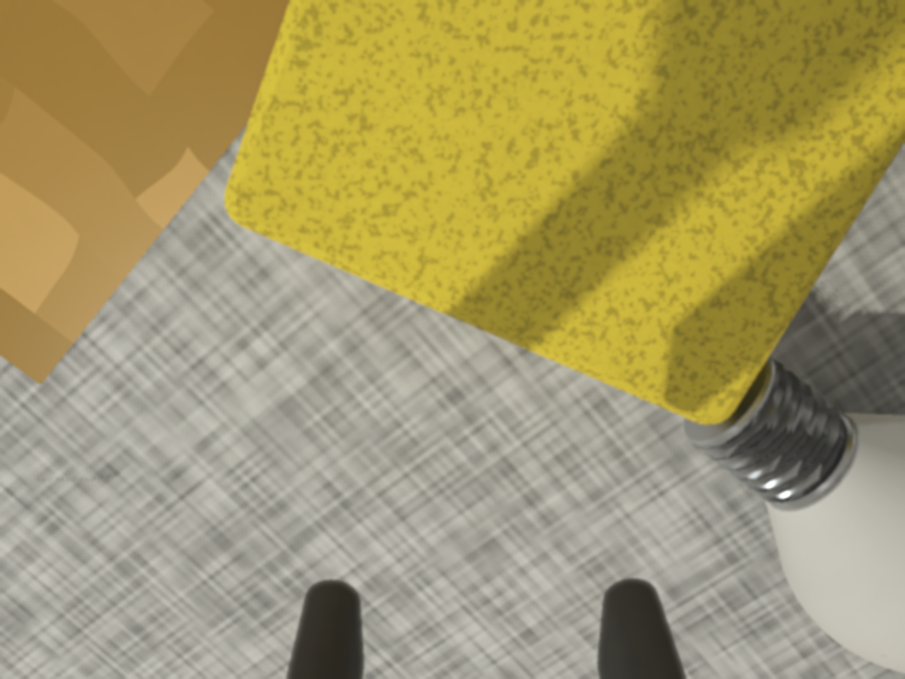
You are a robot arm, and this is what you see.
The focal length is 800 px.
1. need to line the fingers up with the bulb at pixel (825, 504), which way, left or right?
right
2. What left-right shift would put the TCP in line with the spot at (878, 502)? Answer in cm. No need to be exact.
right 5 cm
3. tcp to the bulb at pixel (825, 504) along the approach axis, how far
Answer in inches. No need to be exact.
1 in
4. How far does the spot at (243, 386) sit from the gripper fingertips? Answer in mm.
71 mm
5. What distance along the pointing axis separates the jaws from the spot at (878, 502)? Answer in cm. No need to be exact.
3 cm
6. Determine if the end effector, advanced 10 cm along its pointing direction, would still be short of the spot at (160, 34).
no
